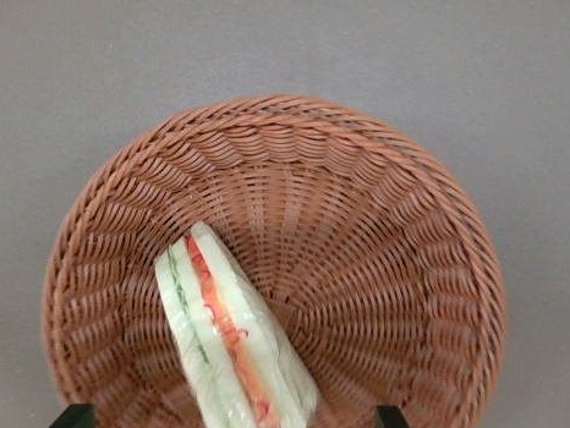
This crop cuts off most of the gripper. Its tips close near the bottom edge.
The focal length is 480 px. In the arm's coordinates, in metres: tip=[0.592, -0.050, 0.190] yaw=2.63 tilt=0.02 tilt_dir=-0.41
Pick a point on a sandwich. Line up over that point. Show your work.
Sandwich: pixel (235, 358)
Where the gripper would land: (255, 324)
Offset right in the picture: about -0.010 m
Offset up in the picture: about -0.016 m
Picture right, in the arm's axes = (cos(yaw), sin(yaw)) = (cos(2.63), sin(2.63)) = (-0.872, 0.490)
Picture up, in the arm's axes = (-sin(yaw), cos(yaw)) = (-0.490, -0.872)
Move = offset right * picture right + offset up * picture up = -0.010 * (-0.872, 0.490) + (-0.016) * (-0.490, -0.872) = (0.017, 0.009) m
New position = tip + move = (0.592, -0.050) + (0.017, 0.009) = (0.609, -0.041) m
Length of the move = sqrt(0.017^2 + 0.009^2) = 0.019 m
Lined up before the move (within 0.02 m)? 0.019 < 0.02, so yes
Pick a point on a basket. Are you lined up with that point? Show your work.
Basket: pixel (392, 217)
Where the gripper would land: (255, 324)
Offset right in the picture: about 0.091 m
Offset up in the picture: about 0.053 m
Picture right, in the arm's axes = (cos(yaw), sin(yaw)) = (cos(2.63), sin(2.63)) = (-0.872, 0.490)
Picture up, in the arm's axes = (-sin(yaw), cos(yaw)) = (-0.490, -0.872)
Move = offset right * picture right + offset up * picture up = 0.091 * (-0.872, 0.490) + 0.053 * (-0.490, -0.872) = (-0.105, -0.002) m
New position = tip + move = (0.592, -0.050) + (-0.105, -0.002) = (0.487, -0.052) m
Length of the move = sqrt((-0.105)^2 + (-0.002)^2) = 0.105 m
Lined up (within 0.02 m)? 0.105 >= 0.02, so no
